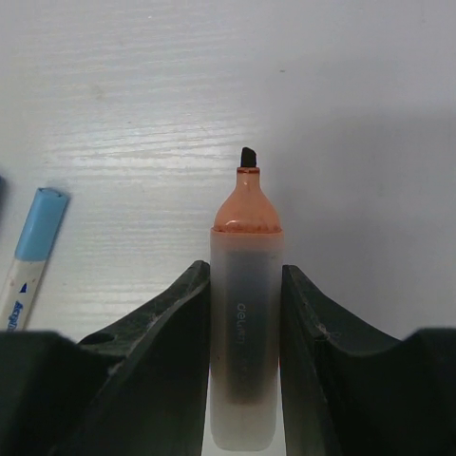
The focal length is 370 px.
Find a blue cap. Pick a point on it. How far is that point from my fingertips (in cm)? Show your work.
Where the fingertips would meet: pixel (245, 271), depth: about 14.9 cm
Blue cap: pixel (44, 218), depth: about 15.5 cm
Forward = object depth - fingertip depth = 15.5 - 14.9 = 0.6 cm
Right of the fingertips: about -8.5 cm
Down from the fingertips: about -2.2 cm
Distance = sqrt(forward^2 + right^2 + down^2) = sqrt(0.6^2 + (-8.5)^2 + (-2.2)^2) = 8.8 cm
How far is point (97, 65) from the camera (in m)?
0.15
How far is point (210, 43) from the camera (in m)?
0.15
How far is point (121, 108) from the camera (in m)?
0.15
